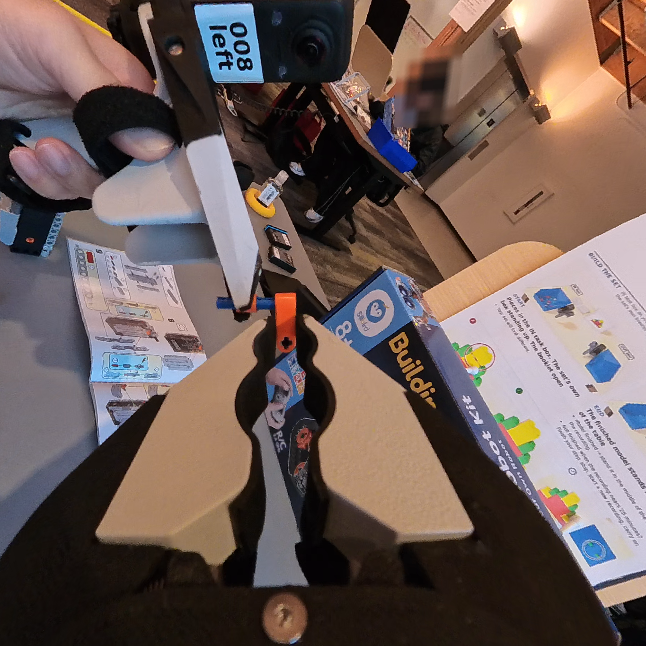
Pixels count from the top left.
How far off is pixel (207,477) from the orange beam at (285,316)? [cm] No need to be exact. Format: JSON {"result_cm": 8}
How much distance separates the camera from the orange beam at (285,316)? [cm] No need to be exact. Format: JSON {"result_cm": 15}
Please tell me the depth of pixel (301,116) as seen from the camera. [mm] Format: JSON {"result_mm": 3287}
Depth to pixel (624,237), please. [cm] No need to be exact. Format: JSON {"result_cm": 42}
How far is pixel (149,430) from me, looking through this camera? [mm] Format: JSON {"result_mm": 80}
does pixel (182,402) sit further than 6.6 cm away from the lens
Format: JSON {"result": true}
